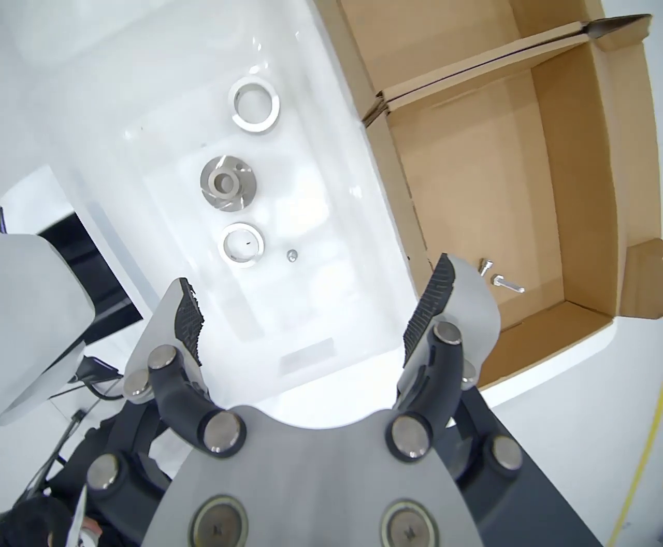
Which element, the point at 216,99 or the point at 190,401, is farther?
the point at 216,99

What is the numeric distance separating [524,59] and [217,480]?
0.33m

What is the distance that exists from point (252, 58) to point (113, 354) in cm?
79.7

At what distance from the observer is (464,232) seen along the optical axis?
29.1 centimetres

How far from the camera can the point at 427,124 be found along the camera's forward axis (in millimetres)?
255

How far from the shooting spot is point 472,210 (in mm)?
284

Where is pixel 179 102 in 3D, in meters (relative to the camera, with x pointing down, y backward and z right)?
(-0.158, -0.237, -0.134)

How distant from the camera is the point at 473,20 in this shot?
0.754 feet

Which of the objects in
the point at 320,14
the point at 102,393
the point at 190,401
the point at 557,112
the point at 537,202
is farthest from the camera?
the point at 102,393

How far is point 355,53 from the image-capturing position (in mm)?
185

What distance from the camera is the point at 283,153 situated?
0.26m

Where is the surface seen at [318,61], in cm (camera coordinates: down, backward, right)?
(-19.7, -23.4, 0.2)

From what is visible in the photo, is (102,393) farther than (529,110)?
Yes

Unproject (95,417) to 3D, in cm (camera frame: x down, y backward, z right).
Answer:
(72.1, -111.3, -103.8)

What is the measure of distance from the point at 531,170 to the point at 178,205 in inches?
16.11

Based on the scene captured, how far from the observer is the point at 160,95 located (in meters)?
0.23

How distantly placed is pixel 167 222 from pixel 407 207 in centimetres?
25.0

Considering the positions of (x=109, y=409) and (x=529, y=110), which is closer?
(x=529, y=110)

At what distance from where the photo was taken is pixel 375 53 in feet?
0.77

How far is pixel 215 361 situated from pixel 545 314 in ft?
1.49

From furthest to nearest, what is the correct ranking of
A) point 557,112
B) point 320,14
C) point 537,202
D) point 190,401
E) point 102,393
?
point 102,393 > point 537,202 > point 557,112 > point 320,14 > point 190,401

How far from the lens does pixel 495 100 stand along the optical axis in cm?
25.2

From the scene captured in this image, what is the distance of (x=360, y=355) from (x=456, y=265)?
147 millimetres
